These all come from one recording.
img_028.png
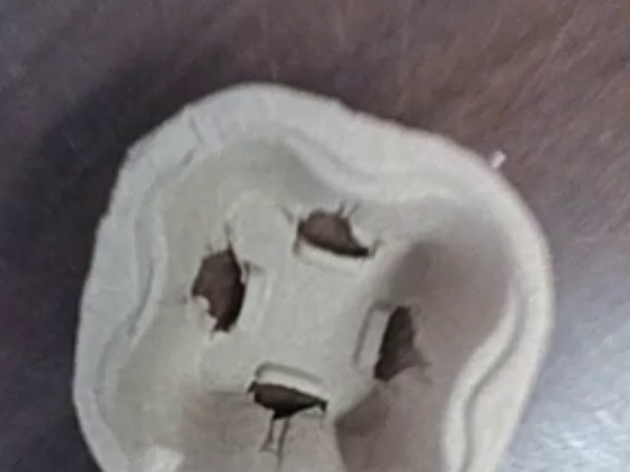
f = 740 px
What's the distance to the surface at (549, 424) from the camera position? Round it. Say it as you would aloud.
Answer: Twenty-one centimetres.
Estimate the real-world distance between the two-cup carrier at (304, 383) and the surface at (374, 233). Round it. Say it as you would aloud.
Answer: Five centimetres.
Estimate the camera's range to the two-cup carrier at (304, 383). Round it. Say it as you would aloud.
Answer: Twenty-one centimetres.
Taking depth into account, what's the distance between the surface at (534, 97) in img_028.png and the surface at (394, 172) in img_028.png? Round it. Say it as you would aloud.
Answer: Seven centimetres.
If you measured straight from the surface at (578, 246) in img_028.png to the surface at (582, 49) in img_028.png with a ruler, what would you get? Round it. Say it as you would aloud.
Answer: Six centimetres.
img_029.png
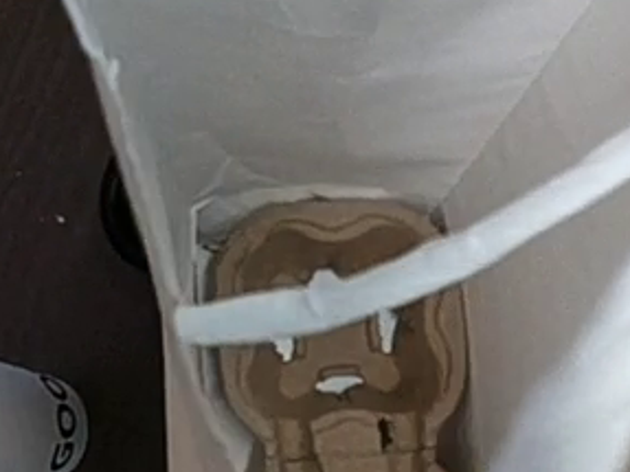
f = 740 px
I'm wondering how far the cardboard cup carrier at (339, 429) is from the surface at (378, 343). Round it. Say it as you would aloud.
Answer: Four centimetres.
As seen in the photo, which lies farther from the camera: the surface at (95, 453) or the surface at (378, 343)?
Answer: The surface at (95, 453).
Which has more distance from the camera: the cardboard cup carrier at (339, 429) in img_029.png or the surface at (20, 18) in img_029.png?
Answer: The surface at (20, 18) in img_029.png.
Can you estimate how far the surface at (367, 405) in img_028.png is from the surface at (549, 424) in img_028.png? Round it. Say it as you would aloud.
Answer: Six centimetres.
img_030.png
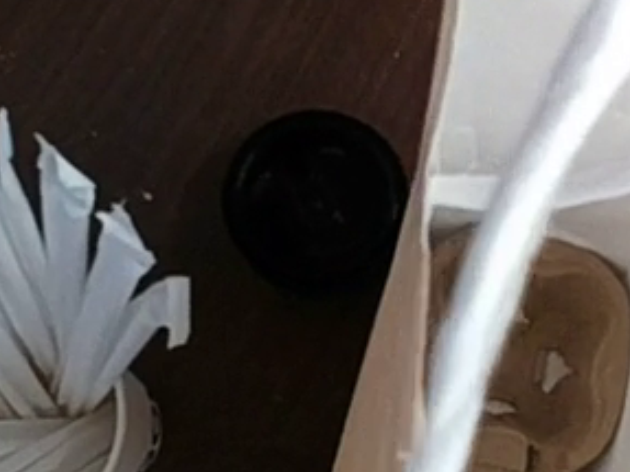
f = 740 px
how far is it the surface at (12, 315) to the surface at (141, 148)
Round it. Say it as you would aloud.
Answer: Eighteen centimetres.
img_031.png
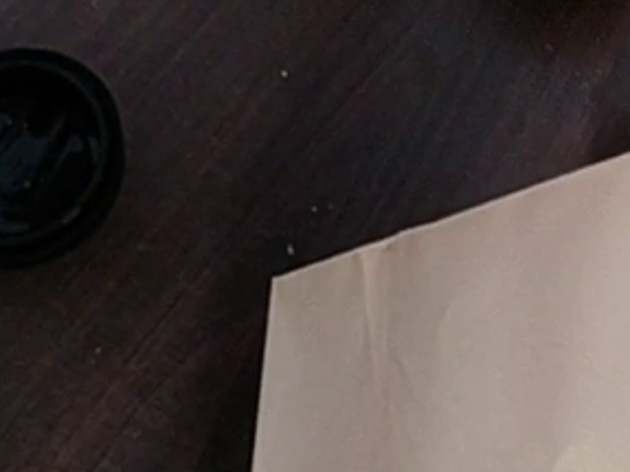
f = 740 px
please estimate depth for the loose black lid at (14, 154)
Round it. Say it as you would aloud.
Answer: Twenty-nine centimetres.
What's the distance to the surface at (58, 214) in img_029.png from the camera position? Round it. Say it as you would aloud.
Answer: Forty-four centimetres.
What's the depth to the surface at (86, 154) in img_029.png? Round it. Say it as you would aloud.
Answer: Forty-four centimetres.
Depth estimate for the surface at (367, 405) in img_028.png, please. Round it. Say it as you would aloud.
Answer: Twenty-one centimetres.
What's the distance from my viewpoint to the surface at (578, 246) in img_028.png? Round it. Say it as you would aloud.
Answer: Twenty-one centimetres.
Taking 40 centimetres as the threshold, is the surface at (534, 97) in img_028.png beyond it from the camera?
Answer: No.
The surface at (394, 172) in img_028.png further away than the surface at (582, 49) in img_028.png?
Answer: No.
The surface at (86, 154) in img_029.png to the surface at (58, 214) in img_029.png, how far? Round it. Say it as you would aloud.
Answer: Four centimetres.
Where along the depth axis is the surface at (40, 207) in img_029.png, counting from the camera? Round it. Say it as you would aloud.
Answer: Forty-four centimetres.
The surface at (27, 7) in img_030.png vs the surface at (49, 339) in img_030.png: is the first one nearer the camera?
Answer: No.
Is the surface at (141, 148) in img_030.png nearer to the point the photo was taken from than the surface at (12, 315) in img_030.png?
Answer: No.
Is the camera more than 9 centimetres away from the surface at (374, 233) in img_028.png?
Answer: Yes.
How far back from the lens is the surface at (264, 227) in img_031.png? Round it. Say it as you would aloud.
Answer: Thirty-one centimetres.
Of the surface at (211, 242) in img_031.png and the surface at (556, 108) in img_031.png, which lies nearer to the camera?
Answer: The surface at (211, 242) in img_031.png.
